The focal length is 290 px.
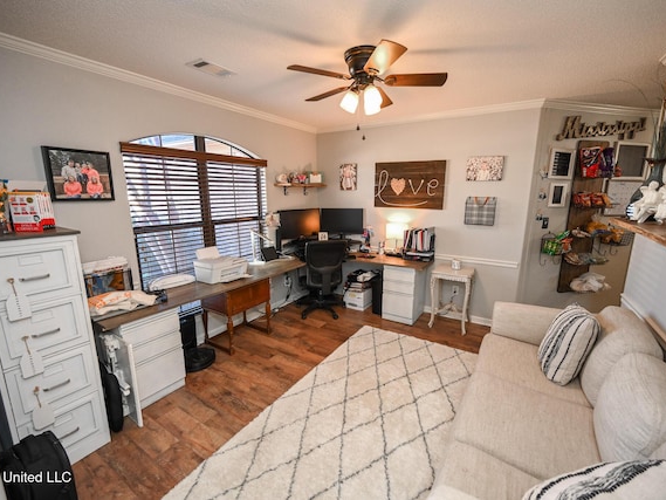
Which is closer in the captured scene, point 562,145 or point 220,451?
point 220,451

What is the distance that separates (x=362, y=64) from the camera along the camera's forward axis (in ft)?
5.89

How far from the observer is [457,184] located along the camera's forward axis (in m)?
3.44

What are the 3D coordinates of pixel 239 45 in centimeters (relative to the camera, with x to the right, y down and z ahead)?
(-58, -128, 184)

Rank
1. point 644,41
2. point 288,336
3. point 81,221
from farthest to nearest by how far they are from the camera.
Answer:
1. point 288,336
2. point 81,221
3. point 644,41

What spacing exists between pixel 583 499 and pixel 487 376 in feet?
3.51

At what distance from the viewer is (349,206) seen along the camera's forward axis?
13.9 feet

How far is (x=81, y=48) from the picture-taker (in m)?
1.93

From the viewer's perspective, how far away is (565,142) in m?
3.02

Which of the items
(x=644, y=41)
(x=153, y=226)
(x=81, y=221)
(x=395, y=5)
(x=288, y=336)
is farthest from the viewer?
(x=288, y=336)

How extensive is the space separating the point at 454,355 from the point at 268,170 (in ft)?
9.73

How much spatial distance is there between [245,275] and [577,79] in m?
3.35

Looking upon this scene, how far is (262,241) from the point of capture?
3734 mm

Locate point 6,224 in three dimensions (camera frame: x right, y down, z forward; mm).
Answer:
(-1768, -139, 1643)

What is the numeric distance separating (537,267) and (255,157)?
3536 mm

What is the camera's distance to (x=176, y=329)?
2355 mm

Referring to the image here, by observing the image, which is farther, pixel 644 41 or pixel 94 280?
pixel 94 280

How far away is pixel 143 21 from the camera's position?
1.61 m

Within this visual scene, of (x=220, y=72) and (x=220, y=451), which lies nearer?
(x=220, y=451)

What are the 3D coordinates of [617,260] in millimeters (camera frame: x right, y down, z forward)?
(3358, 126, 3311)

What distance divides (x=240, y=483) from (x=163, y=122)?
9.05ft

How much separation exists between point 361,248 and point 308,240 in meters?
0.75

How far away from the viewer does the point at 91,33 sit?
5.71 feet
